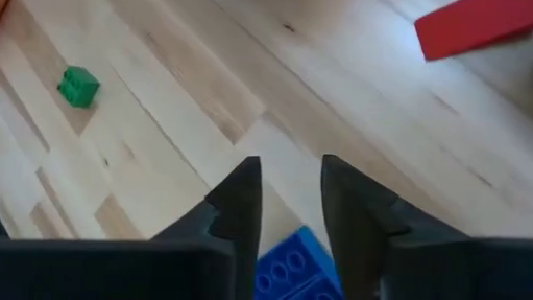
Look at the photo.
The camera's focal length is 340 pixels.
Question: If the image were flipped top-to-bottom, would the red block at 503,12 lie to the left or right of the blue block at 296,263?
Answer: right

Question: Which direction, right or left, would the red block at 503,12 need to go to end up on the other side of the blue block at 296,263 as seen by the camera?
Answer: left

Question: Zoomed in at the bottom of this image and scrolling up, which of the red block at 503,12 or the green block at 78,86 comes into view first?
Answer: the green block

